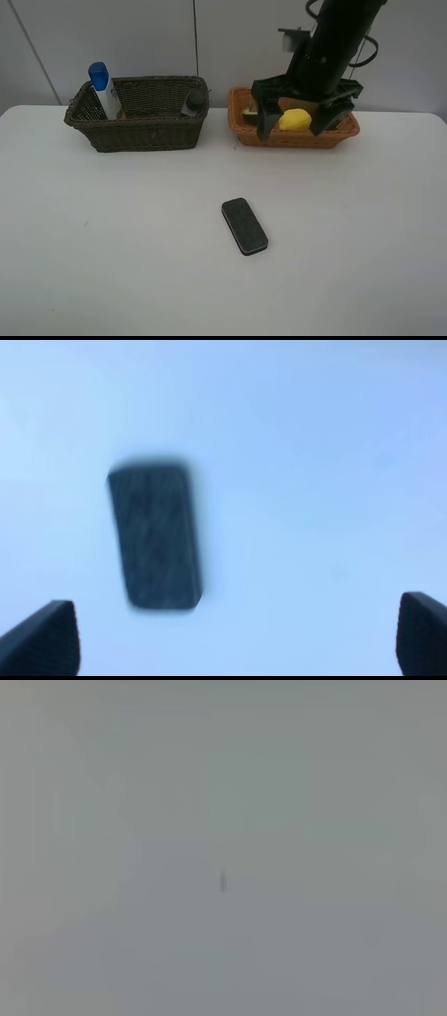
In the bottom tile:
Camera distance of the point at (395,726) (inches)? 19.0
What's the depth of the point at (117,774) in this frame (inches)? 18.0
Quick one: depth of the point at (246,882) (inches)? 16.8
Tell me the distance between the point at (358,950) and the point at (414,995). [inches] 1.2
